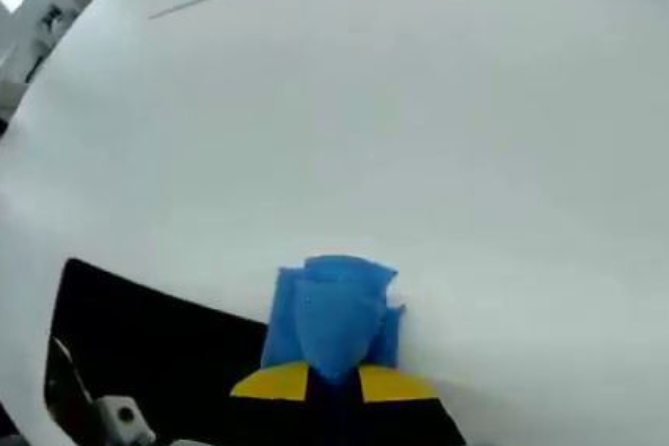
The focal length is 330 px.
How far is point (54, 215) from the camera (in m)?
0.279
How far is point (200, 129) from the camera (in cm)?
24.7
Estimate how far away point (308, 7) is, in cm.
27.3
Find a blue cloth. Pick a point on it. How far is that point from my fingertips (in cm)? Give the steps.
Where the fingertips would meet: pixel (345, 350), depth ≈ 12.8 cm
Blue cloth: pixel (335, 322), depth ≈ 10.4 cm
Forward = object depth - fingertip depth = 10.4 - 12.8 = -2.4 cm
Right of the fingertips ≈ -0.6 cm
Down from the fingertips ≈ -2.0 cm
Distance = sqrt(forward^2 + right^2 + down^2) = sqrt((-2.4)^2 + (-0.6)^2 + (-2.0)^2) = 3.2 cm
